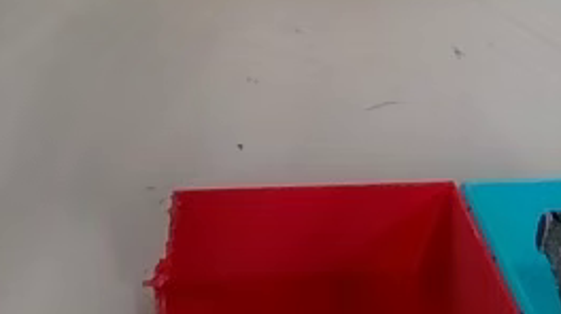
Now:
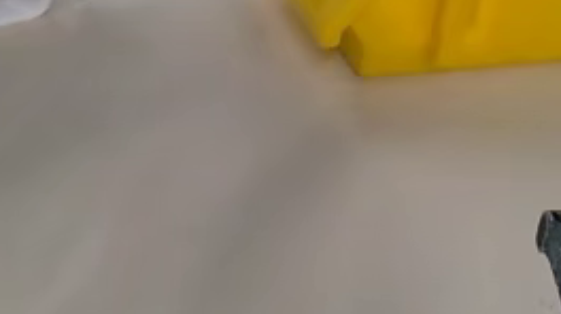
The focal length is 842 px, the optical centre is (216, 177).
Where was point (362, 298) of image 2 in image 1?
[91, 92]
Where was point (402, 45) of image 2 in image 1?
out of view
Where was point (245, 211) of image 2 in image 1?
out of view
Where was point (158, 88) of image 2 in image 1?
out of view
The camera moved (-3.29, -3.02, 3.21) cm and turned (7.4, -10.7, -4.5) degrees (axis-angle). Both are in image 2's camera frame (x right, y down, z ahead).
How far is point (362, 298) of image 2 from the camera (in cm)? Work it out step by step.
Match in image 1: (91, 92)
Lens distortion: small
Without the rotation = (91, 92) rotated by (-7.4, 10.7, 4.5) degrees = (252, 198)
Disparity in x = 252 − 362 = -110 px
Pixels from centre = 252 − 216 = 36 px
Depth = (focal length × move right − pixels from centre × move ahead) ÷ disparity = (842 × (-3.29) − 36 × 3.21) ÷ (-110) = (-2770.18 − 115.56) ÷ (-110) = -2885.74 ÷ (-110) = 26.2 cm
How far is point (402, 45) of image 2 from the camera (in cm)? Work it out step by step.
Match in image 1: out of view, so can't triangulate
Estimated depth ≈ 35.3 cm
